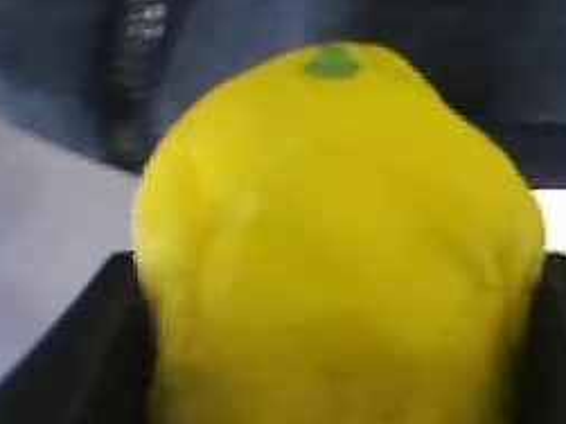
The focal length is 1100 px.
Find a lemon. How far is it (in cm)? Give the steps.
Position in the image: (339, 361)
Endpoints: (156, 360), (515, 360)
Span in pixels = 515 − 156 = 359 px
Physical span ≈ 3.4 cm
Distance from the camera = focal length × physical span ÷ span in pixels = 1100 × 3.4 ÷ 359 = 10.4 cm
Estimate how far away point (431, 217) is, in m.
0.11
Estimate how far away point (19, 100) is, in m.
0.23
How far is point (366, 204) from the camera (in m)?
0.10
